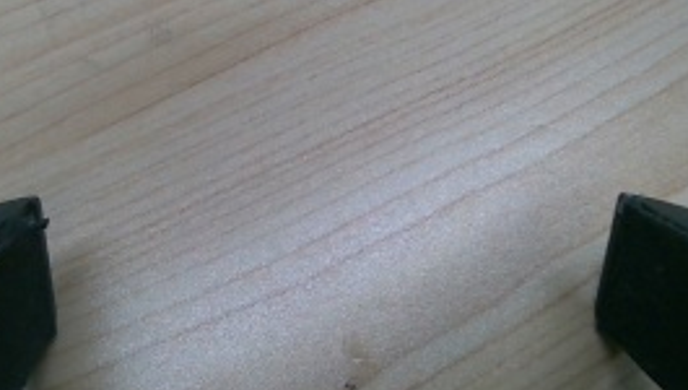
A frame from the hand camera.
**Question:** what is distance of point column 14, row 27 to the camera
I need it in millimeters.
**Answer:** 116 mm or so.

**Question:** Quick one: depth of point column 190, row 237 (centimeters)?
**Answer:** Maybe 10.1 cm.

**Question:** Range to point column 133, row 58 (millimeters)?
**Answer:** It's 116 mm away.

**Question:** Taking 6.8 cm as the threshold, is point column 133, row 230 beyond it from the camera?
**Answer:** Yep.

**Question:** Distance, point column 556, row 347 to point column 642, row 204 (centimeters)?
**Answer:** The distance is about 3.0 cm.

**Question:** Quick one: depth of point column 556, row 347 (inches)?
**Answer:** It's roughly 4.0 in from the lens.

